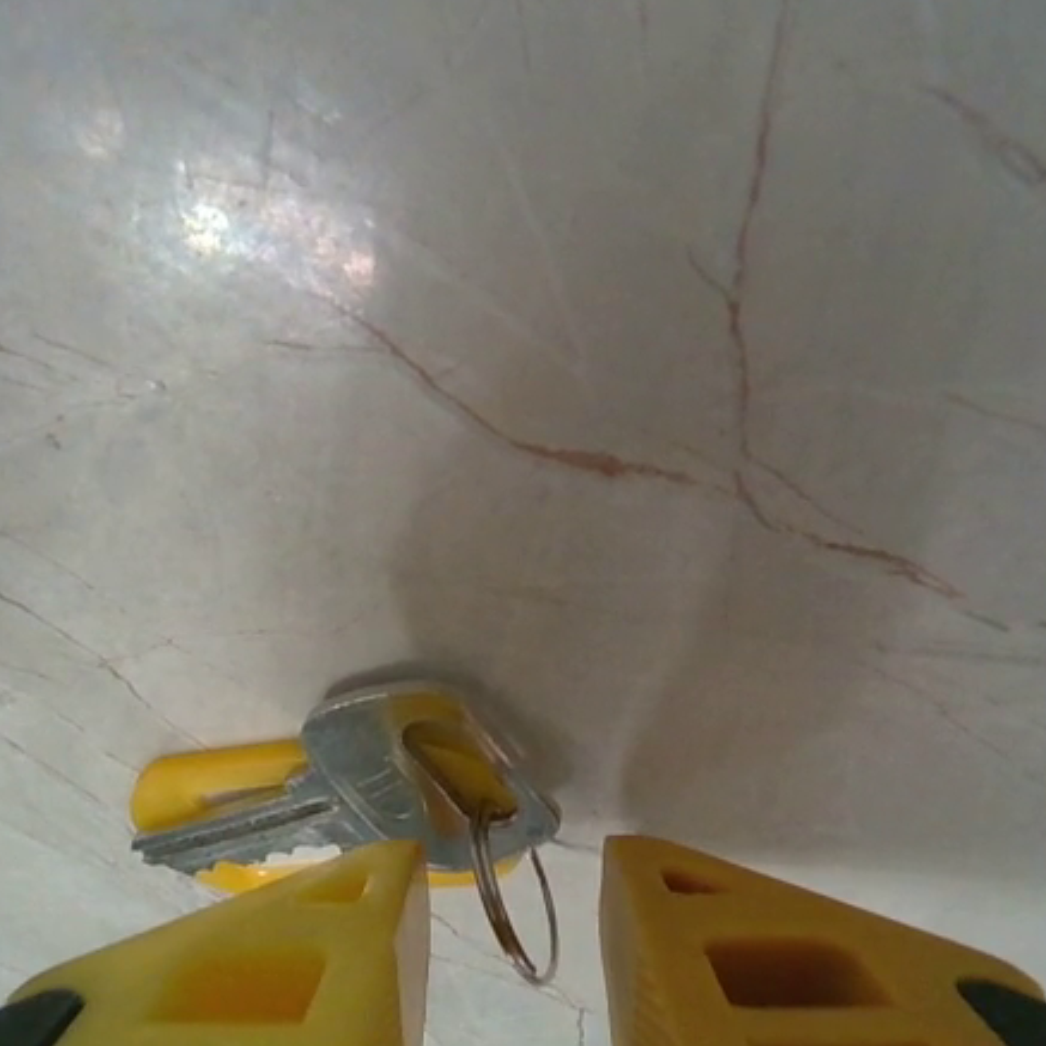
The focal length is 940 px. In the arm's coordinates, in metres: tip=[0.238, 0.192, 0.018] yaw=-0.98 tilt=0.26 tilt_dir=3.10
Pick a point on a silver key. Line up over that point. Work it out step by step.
Silver key: at (355, 793)
Going straight down, the gripper lands at: (514, 873)
Error right in the picture ≈ -0.017 m
Error up in the picture ≈ 0.008 m
Picture right, in the arm's axes = (cos(yaw), sin(yaw)) = (cos(-0.98), sin(-0.98)) = (0.557, -0.830)
Picture up, in the arm's axes = (-sin(yaw), cos(yaw)) = (0.830, 0.557)
Move = error right × picture right + error up × picture up = -0.017 × (0.557, -0.830) + 0.008 × (0.830, 0.557) = (-0.003, 0.019) m
Target = tip + move = (0.238, 0.192) + (-0.003, 0.019) = (0.235, 0.211) m
Length of the move = √((-0.003)² + 0.019²) = 0.019 m
Lined up before moving (within 0.02 m)? 0.019 < 0.02, so yes
